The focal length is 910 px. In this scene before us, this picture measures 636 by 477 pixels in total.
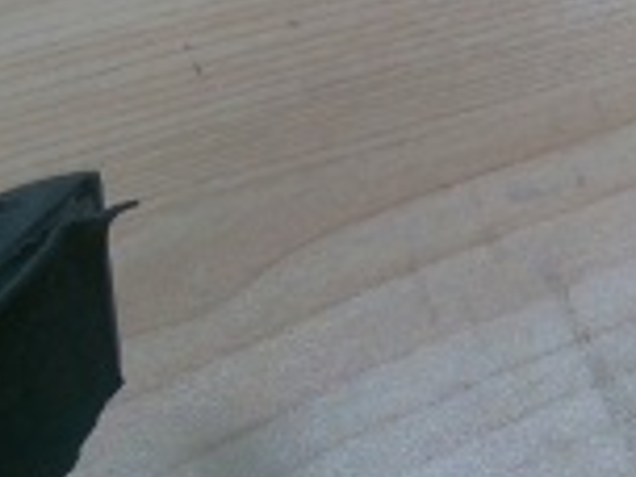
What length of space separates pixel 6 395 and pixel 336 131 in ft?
0.279

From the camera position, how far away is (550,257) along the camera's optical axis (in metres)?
0.135

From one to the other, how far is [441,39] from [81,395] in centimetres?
9.5

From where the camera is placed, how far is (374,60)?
6.13 inches

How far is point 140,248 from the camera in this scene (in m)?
0.143

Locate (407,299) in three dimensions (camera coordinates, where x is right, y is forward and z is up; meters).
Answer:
(0.014, 0.135, -0.009)

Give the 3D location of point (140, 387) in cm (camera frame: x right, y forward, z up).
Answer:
(-2.4, 13.3, -2.1)

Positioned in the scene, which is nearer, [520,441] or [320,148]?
[520,441]

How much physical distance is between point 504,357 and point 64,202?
6.9 centimetres

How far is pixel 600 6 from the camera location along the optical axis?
15.7cm

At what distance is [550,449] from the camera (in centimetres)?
12.2

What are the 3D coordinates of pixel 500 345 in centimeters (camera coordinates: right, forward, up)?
(2.6, 13.0, -1.5)

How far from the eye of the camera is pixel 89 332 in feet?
0.292

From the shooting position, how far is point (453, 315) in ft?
0.435

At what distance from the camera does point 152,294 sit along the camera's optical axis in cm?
13.9

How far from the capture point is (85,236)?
0.087 metres

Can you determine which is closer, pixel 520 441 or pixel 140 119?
pixel 520 441

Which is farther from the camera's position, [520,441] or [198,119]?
[198,119]

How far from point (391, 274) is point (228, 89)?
45 millimetres
